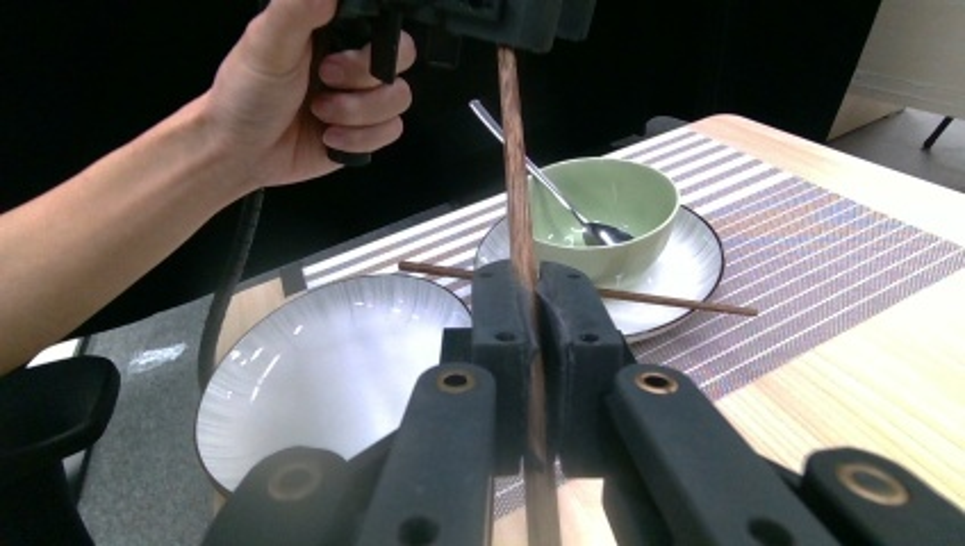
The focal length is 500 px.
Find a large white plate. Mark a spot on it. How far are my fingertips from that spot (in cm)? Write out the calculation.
Where the fingertips would meet: pixel (520, 300), depth ≈ 11.2 cm
Large white plate: pixel (312, 381), depth ≈ 33.8 cm
Ahead = object depth - fingertip depth = 33.8 - 11.2 = 22.6 cm
Right of the fingertips ≈ -12.4 cm
Down from the fingertips ≈ 6.9 cm
Distance = √(ahead² + right² + down²) = √(22.6² + (-12.4)² + 6.9²) = 26.7 cm
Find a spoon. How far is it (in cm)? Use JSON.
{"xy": [601, 233], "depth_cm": 37.6}
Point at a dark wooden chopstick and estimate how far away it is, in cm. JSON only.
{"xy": [406, 267], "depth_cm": 38.5}
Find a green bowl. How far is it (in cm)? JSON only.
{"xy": [624, 196], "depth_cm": 38.7}
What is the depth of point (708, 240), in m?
0.364
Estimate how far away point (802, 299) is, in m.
0.342
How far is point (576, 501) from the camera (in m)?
0.260
